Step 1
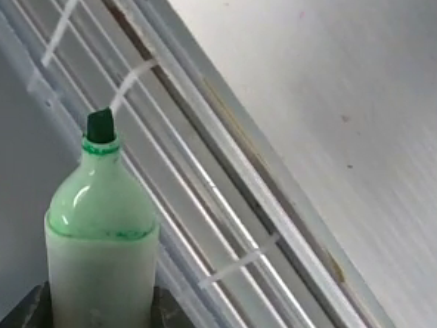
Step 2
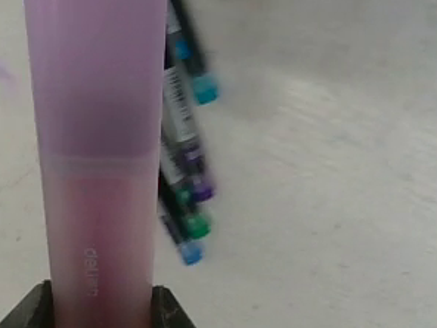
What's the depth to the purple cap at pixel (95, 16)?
93 millimetres
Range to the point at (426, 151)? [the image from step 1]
193 millimetres
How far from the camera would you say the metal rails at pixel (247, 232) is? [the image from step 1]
275 millimetres
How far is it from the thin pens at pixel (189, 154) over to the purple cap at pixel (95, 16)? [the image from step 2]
151 millimetres
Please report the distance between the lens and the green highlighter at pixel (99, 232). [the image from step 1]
120 millimetres
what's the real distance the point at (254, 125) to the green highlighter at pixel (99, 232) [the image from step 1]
128 millimetres
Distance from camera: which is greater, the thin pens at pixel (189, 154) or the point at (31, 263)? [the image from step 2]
the point at (31, 263)
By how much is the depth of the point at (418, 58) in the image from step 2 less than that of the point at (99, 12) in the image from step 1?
64 millimetres
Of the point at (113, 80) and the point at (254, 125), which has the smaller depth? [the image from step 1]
the point at (254, 125)
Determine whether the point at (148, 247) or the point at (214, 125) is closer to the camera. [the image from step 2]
the point at (148, 247)
